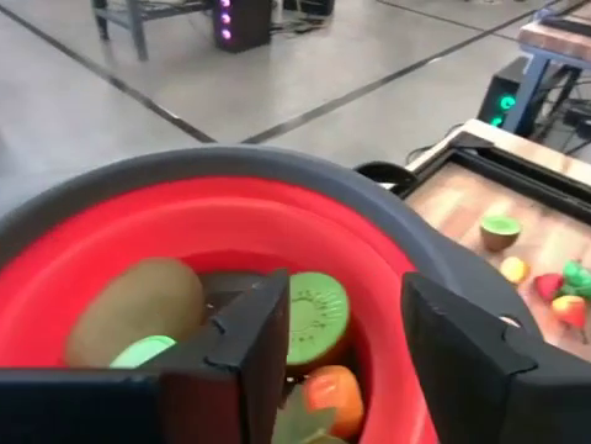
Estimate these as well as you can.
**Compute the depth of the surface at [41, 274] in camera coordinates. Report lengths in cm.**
approximately 17.8 cm

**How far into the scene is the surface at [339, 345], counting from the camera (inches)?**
approximately 7.2 in

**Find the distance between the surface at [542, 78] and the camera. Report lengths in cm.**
approximately 145.1 cm

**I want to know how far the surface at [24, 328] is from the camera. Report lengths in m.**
approximately 0.162 m

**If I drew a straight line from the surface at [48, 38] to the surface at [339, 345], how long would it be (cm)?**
approximately 415.1 cm

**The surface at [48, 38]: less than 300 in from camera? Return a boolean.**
true

